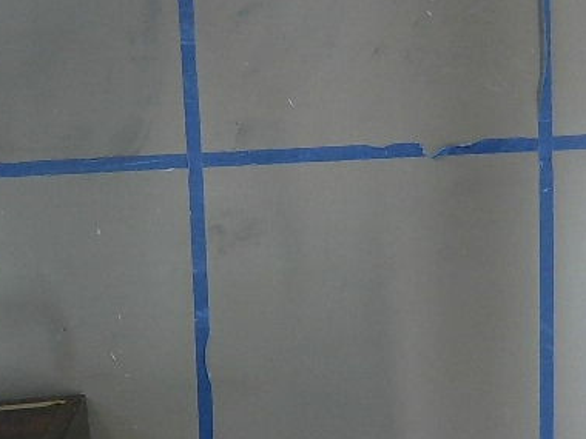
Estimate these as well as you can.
Estimate how far from the lens point x=326, y=398 is. Use millimetres. Answer: 497
Checking: how far is point x=309, y=73 from my camera right now, in millimetres? Answer: 478
Need depth of point x=153, y=11 from the camera. Use millimetres. Answer: 460
For this image, is point x=119, y=324 less than 400 mm away from the camera? Yes or no? Answer: No
